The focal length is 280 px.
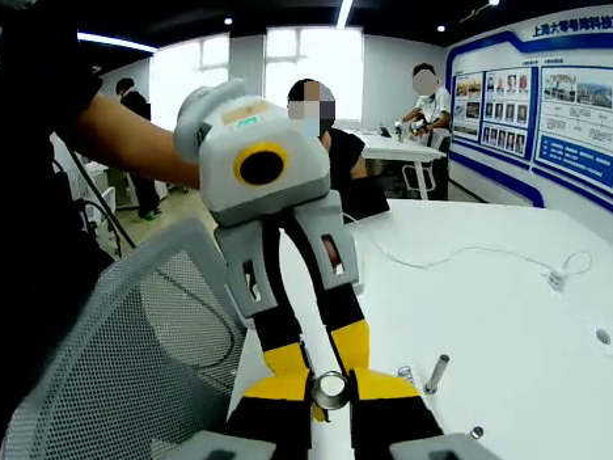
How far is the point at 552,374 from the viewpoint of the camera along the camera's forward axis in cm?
22.0

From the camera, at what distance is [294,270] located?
0.501 m

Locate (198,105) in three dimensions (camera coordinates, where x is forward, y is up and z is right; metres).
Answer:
(0.137, 0.070, -0.062)

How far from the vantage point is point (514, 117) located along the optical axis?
89.97 inches

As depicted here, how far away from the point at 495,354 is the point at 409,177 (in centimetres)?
229.9

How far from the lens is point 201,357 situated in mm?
311

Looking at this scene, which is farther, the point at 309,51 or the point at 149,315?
the point at 309,51

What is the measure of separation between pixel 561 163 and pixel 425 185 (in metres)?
1.410

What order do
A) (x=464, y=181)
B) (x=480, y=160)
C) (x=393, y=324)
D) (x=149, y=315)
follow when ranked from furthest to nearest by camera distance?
1. (x=464, y=181)
2. (x=480, y=160)
3. (x=393, y=324)
4. (x=149, y=315)

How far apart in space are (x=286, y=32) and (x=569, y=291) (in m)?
5.016

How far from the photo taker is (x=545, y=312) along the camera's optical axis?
1.087 feet

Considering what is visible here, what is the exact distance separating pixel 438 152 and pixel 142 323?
91.78 inches

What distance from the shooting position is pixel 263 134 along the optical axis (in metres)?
0.124

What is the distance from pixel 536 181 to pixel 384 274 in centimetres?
276.0

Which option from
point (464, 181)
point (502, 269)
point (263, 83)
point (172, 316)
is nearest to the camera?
point (172, 316)

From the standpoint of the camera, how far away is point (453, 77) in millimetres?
3566

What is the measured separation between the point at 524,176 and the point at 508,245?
2.573m

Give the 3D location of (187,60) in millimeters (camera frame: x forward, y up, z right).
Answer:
(4075, 3103, -2253)

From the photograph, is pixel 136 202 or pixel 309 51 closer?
pixel 136 202

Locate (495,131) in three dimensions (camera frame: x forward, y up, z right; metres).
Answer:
(2.710, 1.271, 2.323)

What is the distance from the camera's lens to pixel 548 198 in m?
1.904

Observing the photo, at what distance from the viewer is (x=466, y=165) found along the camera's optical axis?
358.2cm
